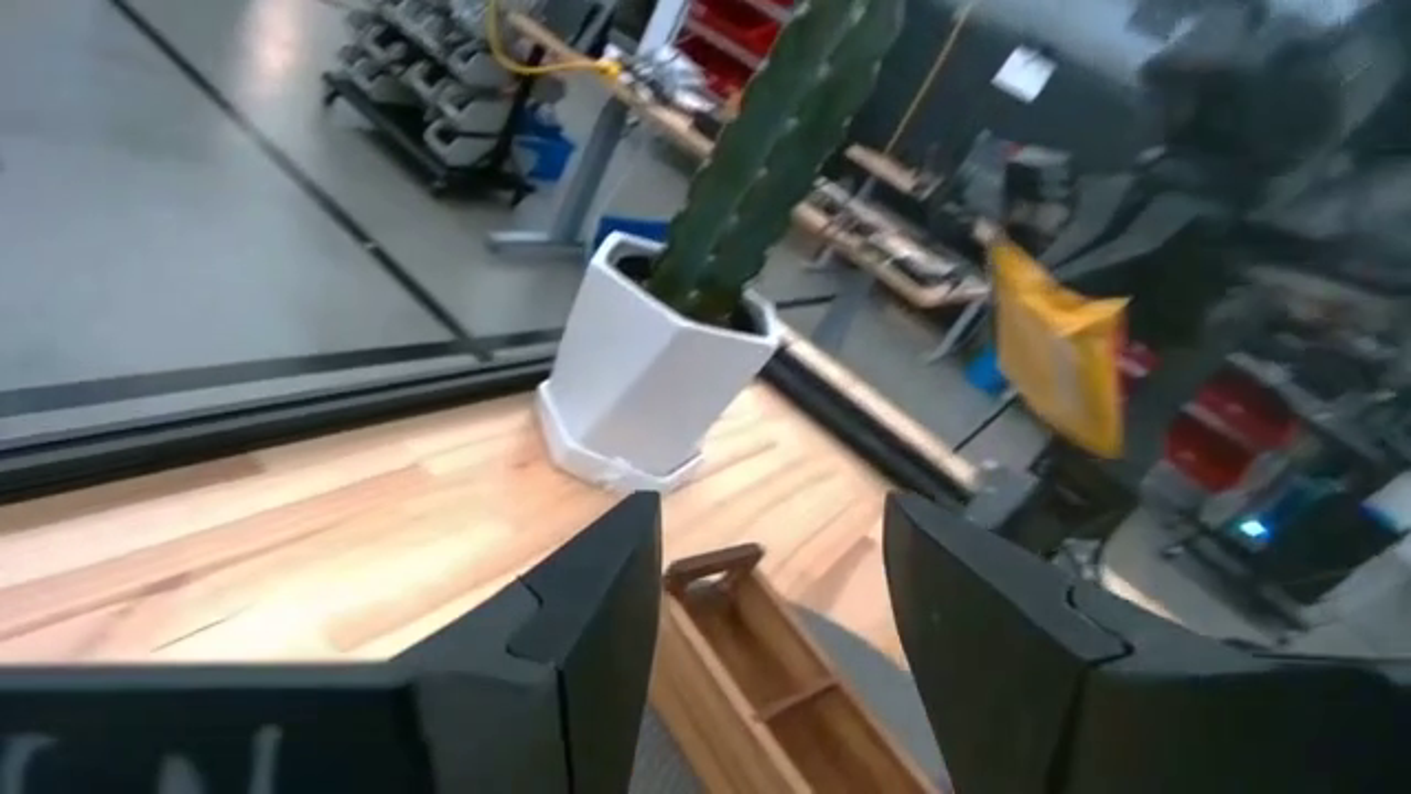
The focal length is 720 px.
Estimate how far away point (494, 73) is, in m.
2.74
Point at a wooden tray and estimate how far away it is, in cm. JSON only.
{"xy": [766, 726], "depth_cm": 34.4}
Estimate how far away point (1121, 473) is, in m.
0.60
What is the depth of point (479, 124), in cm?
285.4
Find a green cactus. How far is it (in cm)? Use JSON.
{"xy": [810, 87], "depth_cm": 38.5}
